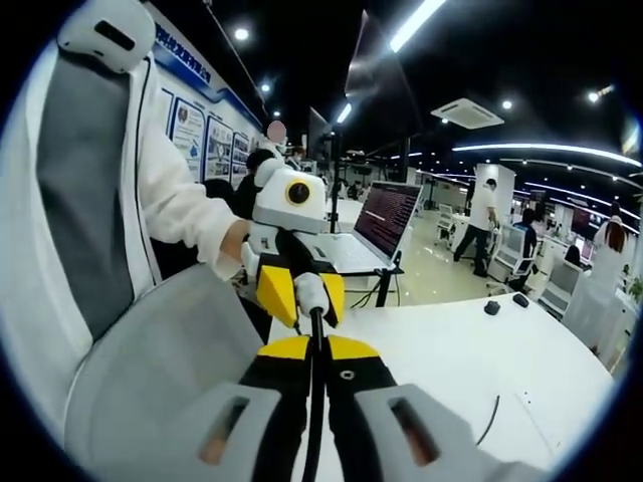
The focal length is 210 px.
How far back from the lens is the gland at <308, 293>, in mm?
Approximately 132 mm.
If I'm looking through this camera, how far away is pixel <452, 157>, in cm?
461.4 cm.
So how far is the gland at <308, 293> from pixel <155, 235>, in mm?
Somewhere around 311 mm.
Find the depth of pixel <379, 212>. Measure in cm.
Estimated at 71.9 cm.
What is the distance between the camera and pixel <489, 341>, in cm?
About 43.3 cm from the camera.
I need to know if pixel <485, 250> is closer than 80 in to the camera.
Nope
